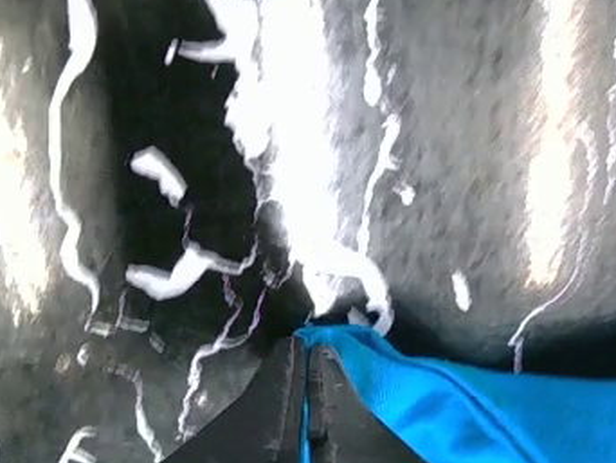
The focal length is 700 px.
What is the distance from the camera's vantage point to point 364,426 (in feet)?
0.316

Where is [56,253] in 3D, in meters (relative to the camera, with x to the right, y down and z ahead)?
(-0.047, 0.004, 0.131)

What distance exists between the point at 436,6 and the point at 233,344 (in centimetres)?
7.7

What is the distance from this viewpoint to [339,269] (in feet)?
0.476

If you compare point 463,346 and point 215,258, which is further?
point 463,346

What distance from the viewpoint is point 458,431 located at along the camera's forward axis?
152 millimetres

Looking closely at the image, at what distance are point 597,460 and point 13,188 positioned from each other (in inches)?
5.10

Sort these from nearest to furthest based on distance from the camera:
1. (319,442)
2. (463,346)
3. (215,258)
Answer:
(319,442) < (215,258) < (463,346)

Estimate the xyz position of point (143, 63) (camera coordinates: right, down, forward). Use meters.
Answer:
(-0.028, -0.028, 0.121)

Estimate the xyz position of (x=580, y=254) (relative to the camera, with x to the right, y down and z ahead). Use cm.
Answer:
(6.1, 0.5, 15.6)

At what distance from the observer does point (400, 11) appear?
12.7 centimetres

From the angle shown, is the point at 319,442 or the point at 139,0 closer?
the point at 319,442

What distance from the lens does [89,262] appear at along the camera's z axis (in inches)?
5.24

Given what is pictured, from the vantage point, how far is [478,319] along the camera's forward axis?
0.158 m

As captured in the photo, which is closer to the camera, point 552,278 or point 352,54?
point 352,54

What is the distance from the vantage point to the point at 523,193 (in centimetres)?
14.7

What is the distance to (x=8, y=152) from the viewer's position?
122mm

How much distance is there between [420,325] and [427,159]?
3.8cm

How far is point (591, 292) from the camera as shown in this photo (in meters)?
0.161

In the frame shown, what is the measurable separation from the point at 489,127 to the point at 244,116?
48mm

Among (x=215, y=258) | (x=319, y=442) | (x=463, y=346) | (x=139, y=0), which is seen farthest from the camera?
(x=463, y=346)

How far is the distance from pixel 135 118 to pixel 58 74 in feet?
0.047

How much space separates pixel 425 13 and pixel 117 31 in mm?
54
